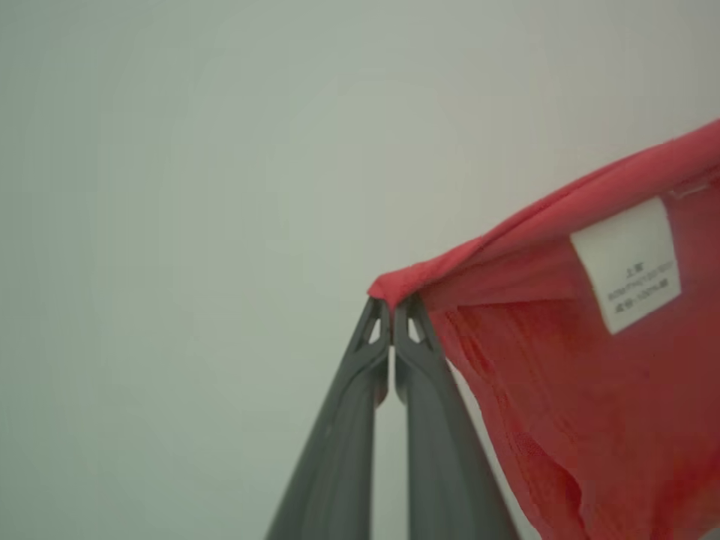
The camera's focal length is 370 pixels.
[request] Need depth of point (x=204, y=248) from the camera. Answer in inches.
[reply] about 15.3 in
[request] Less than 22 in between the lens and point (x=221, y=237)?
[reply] yes
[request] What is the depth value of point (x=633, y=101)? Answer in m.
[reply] about 0.361 m
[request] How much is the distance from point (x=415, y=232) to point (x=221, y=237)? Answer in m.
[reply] about 0.201 m
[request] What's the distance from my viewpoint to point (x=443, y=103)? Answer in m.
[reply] about 0.366 m
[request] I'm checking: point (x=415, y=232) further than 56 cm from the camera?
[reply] no
